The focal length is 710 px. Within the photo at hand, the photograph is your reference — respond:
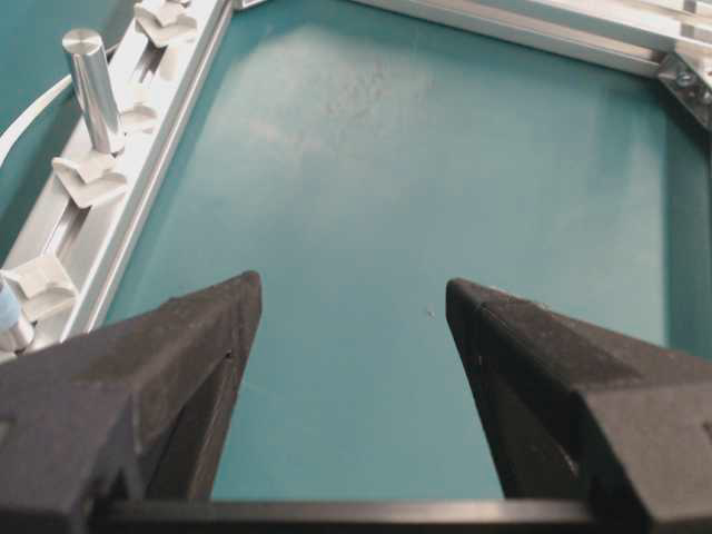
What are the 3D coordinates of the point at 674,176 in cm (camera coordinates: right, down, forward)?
(15.5, -4.1, 33.1)

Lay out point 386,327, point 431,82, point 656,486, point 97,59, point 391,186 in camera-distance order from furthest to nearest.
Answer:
point 431,82, point 391,186, point 386,327, point 97,59, point 656,486

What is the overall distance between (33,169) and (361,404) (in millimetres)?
161

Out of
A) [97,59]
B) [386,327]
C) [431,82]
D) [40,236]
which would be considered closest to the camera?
[97,59]

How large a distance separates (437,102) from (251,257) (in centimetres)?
12.0

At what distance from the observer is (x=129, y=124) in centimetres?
26.2

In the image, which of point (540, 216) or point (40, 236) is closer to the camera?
point (40, 236)

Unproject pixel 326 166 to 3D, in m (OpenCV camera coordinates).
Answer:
(-0.007, -0.042, 0.307)

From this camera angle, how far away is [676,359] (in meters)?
0.102

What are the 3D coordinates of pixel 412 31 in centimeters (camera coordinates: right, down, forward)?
(3.4, -11.5, 35.1)

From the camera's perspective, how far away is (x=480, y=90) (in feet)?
1.113

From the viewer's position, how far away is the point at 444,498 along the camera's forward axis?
0.248m

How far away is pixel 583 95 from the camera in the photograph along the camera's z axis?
1.139ft

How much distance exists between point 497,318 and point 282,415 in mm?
147

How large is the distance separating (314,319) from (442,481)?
0.076 metres

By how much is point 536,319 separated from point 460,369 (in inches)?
6.06

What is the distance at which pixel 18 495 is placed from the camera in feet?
0.244

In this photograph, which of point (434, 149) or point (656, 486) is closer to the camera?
point (656, 486)

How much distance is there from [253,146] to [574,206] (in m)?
0.144

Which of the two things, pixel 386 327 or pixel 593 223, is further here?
pixel 593 223

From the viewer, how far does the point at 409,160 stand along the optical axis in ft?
1.032

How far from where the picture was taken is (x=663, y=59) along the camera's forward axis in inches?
13.49

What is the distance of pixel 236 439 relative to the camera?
9.76 inches
